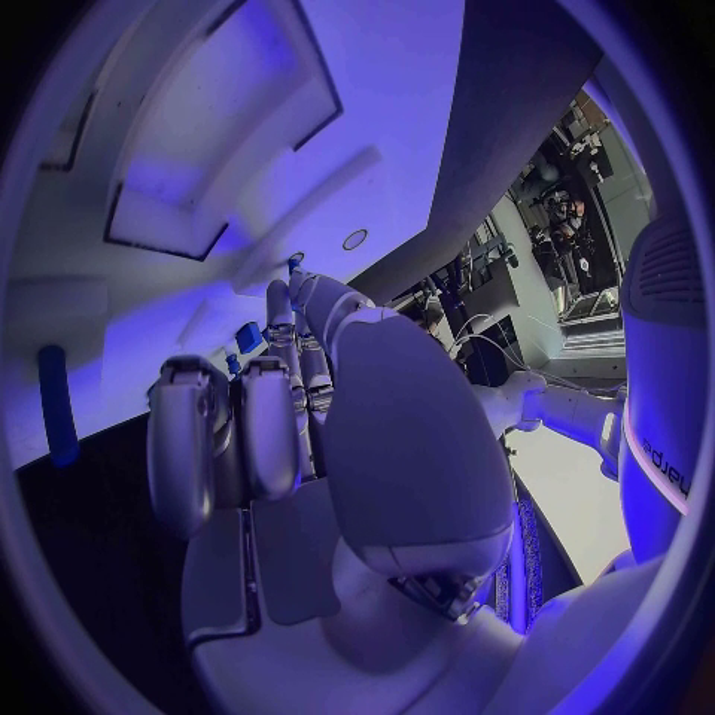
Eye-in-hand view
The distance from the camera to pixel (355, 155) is 3.2 inches.
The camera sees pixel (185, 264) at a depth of 3.0 inches.
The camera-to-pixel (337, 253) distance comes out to 6.2 inches.
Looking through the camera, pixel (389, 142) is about 3.2 inches away.
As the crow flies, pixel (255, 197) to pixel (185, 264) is 1.8 inches.
